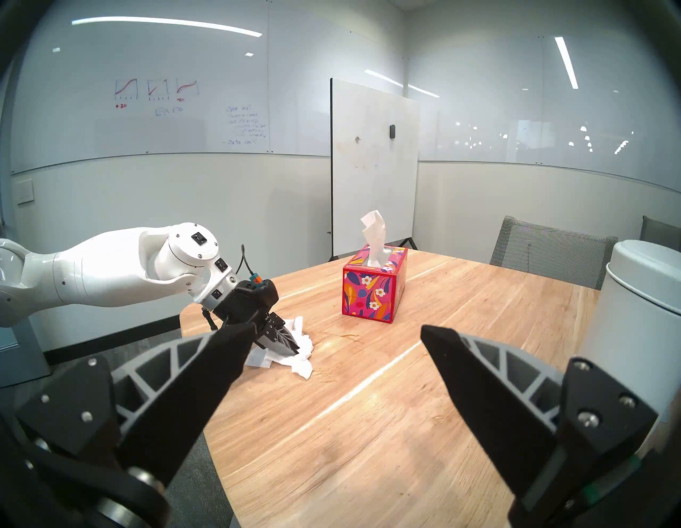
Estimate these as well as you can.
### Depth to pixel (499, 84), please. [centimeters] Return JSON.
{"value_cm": 210.6}

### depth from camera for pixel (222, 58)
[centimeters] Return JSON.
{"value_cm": 153.3}

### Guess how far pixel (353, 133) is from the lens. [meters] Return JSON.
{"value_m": 2.105}

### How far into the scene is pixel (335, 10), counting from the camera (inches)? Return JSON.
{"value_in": 77.1}

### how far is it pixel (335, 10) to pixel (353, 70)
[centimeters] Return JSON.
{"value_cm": 56.4}

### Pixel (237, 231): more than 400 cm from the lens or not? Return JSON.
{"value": false}

